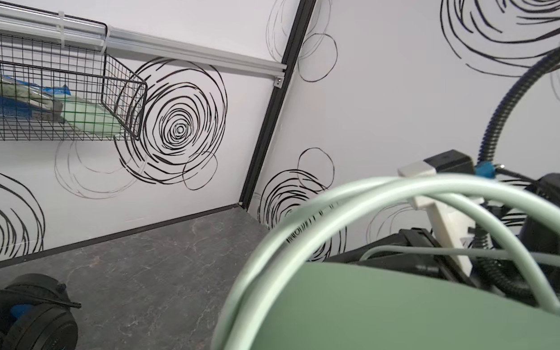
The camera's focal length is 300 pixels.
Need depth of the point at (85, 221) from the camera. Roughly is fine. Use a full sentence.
The distance from the camera to the point at (85, 221) is 621 millimetres.
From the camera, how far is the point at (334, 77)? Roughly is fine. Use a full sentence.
Relative to the camera, the point at (334, 77) sits at a depth of 842 millimetres.
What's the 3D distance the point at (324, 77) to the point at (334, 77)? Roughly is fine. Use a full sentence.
A straight line from the point at (324, 77) to the point at (334, 77) would be 30 millimetres long.
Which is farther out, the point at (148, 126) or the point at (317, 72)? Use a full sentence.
In terms of distance to the camera, between the point at (148, 126) and the point at (317, 72) the larger belongs to the point at (317, 72).
